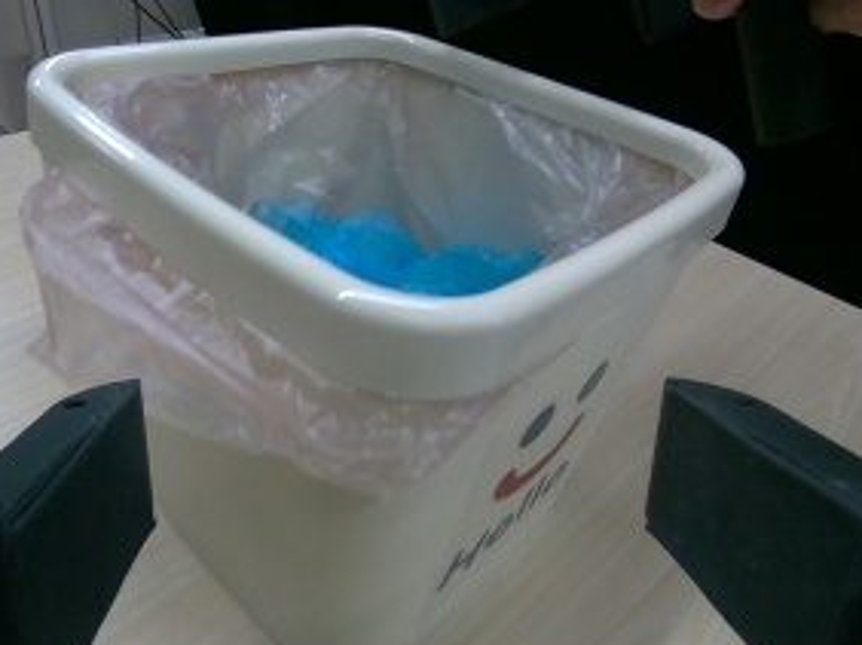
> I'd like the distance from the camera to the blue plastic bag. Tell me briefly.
From the viewpoint of this photo, the blue plastic bag is 24.8 cm away.
